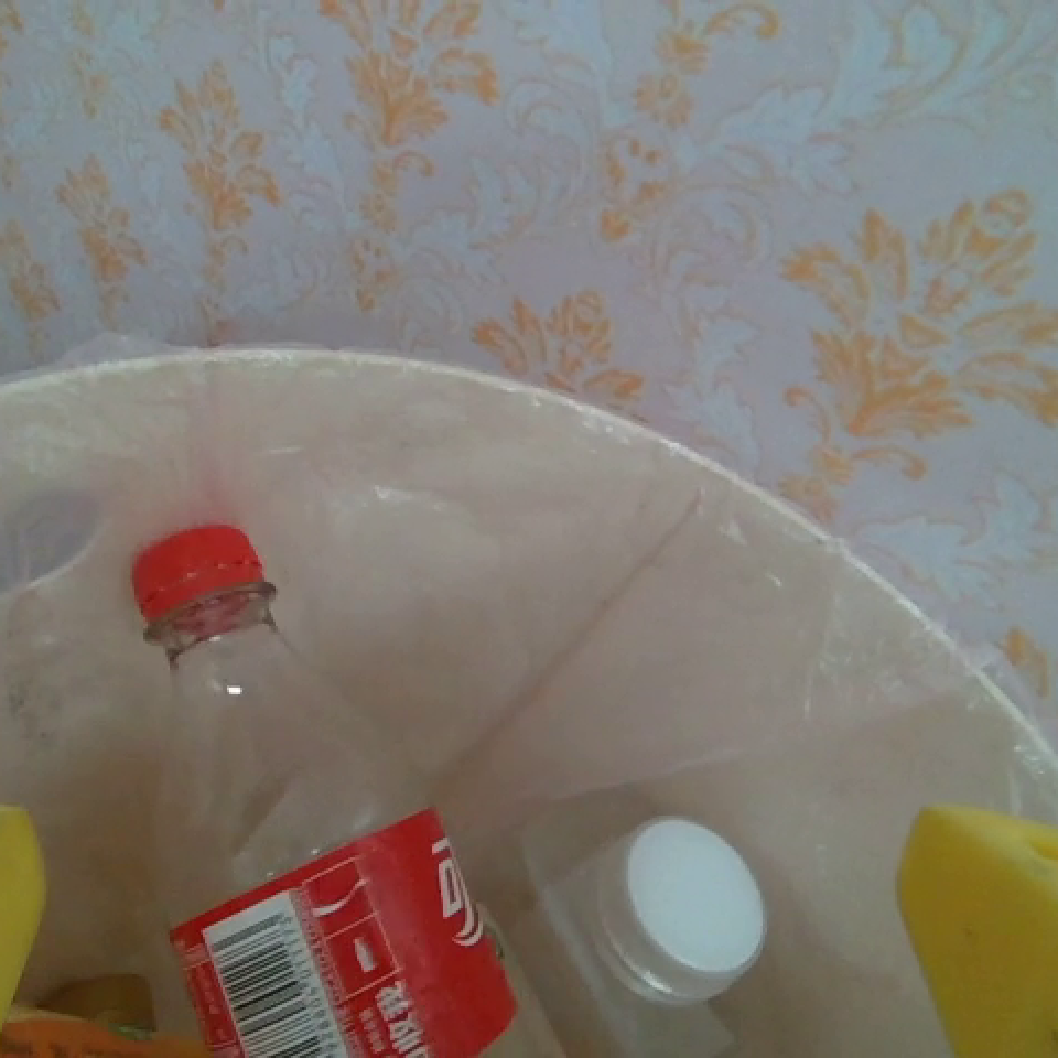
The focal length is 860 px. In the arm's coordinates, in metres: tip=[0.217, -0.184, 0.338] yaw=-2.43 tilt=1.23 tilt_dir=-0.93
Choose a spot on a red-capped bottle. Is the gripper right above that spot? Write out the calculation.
Red-capped bottle: at (333, 926)
Where the gripper would land: (378, 1045)
Offset right in the picture ≈ -0.011 m
Offset up in the picture ≈ 0.018 m
Picture right, in the arm's axes = (cos(yaw), sin(yaw)) = (cos(-2.43), sin(-2.43)) = (-0.757, -0.653)
Picture up, in the arm's axes = (-sin(yaw), cos(yaw)) = (0.653, -0.757)
Move = offset right · picture right + offset up · picture up = -0.011 · (-0.757, -0.653) + 0.018 · (0.653, -0.757) = (0.020, -0.006) m
Goal = tip + move = (0.217, -0.184) + (0.020, -0.006) = (0.237, -0.190) m
Distance to move = √(0.020² + (-0.006)²) = 0.021 m
Lined up (within 0.02 m)? 0.021 ≥ 0.02, so no
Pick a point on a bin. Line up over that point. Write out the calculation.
Bin: at (417, 397)
Where the gripper would land: (378, 1045)
Offset right in the picture ≈ -0.005 m (as if seen from straight overhead; perspective puts the point's pixel right of the landing spot)
Offset up in the picture ≈ 0.121 m
Picture right, in the arm's axes = (cos(yaw), sin(yaw)) = (cos(-2.43), sin(-2.43)) = (-0.757, -0.653)
Picture up, in the arm's axes = (-sin(yaw), cos(yaw)) = (0.653, -0.757)
Move = offset right · picture right + offset up · picture up = -0.005 · (-0.757, -0.653) + 0.121 · (0.653, -0.757) = (0.083, -0.088) m
Goal = tip + move = (0.217, -0.184) + (0.083, -0.088) = (0.300, -0.272) m
Distance to move = √(0.083² + (-0.088)²) = 0.121 m
Already lined up (within 0.02 m)? 0.121 ≥ 0.02, so no
